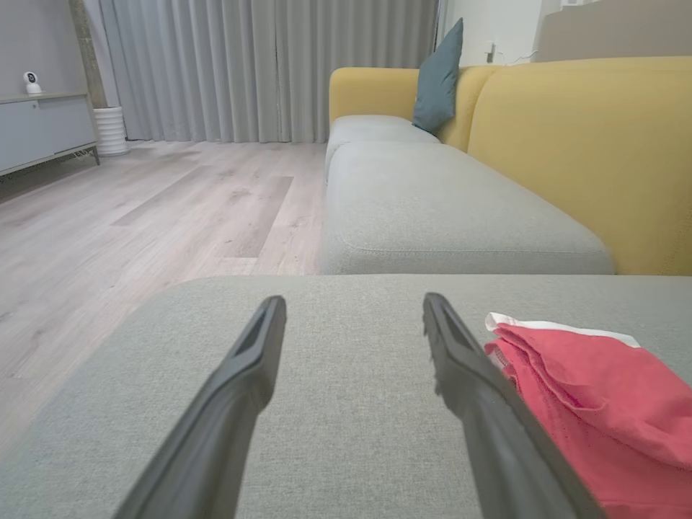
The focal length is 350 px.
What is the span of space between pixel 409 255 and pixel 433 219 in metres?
0.11

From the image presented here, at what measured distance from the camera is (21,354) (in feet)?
2.79

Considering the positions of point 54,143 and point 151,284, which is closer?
point 151,284

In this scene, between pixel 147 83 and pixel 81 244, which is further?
pixel 147 83

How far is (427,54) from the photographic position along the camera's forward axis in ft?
11.14

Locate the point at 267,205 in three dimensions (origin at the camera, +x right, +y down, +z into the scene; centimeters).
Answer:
(-41.4, -28.4, 188.9)

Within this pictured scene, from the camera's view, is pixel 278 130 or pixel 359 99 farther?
pixel 278 130

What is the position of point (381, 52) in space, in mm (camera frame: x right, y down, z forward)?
(340, -1966, 3397)

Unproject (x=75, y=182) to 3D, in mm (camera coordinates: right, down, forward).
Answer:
(-1715, -492, 2229)

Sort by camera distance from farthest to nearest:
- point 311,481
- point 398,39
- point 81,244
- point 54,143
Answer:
point 398,39 > point 54,143 > point 81,244 > point 311,481

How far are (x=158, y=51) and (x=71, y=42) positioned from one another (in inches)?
30.63

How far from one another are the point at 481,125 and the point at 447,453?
1.46 m

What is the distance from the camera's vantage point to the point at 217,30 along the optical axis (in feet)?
10.74

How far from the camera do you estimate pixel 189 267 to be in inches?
49.58

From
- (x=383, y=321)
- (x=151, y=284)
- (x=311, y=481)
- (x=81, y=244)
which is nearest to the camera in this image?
(x=311, y=481)

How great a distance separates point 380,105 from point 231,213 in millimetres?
1534

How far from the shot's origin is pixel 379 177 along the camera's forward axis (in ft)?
3.13

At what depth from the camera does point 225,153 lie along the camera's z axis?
3120 mm

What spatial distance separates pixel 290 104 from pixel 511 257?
11.218 ft

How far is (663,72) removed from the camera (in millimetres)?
647

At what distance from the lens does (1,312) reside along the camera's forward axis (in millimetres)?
1000

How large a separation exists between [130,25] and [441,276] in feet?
13.41

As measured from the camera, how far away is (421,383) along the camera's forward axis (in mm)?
290
